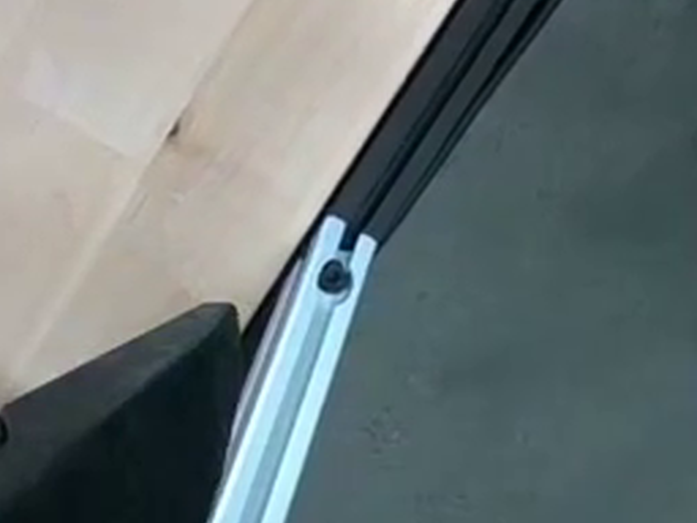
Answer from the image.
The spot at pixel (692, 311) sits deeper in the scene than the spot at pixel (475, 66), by 1.01 m.
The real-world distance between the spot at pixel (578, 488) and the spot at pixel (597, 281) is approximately 0.35 m.
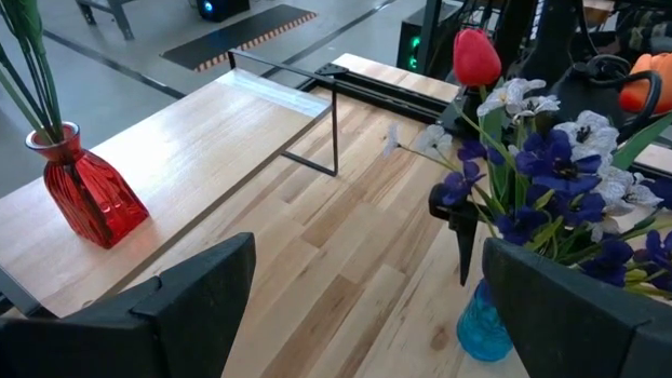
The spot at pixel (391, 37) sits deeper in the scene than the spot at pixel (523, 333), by 3.03 m.
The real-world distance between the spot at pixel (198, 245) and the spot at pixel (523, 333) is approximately 0.50 m.
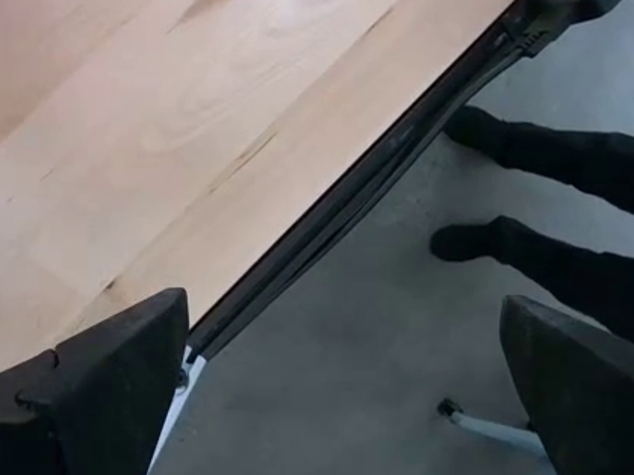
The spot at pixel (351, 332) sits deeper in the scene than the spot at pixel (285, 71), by 1.02 m.
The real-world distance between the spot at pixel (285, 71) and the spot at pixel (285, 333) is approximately 1.01 m.
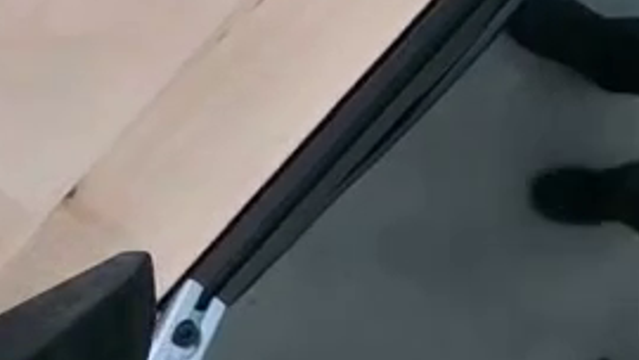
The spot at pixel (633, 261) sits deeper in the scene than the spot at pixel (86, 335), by 1.30 m.
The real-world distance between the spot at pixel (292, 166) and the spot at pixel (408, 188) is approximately 0.95 m.
